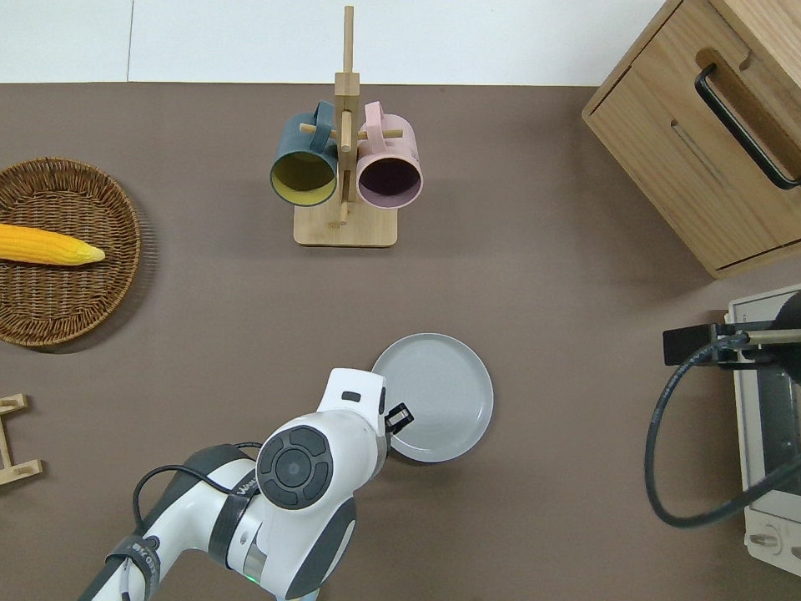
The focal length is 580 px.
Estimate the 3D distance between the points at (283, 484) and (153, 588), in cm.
14.9
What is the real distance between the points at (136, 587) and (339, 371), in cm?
28.9
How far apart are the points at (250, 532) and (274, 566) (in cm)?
3.8
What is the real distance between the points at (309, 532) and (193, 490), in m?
0.123
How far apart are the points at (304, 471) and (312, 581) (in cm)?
11.4
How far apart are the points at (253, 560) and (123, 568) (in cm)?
11.1
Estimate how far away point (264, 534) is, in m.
0.519
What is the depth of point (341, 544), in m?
0.547
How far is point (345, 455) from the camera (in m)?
0.519
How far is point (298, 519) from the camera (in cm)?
50.0
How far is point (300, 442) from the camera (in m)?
0.505
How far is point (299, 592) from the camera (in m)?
0.528
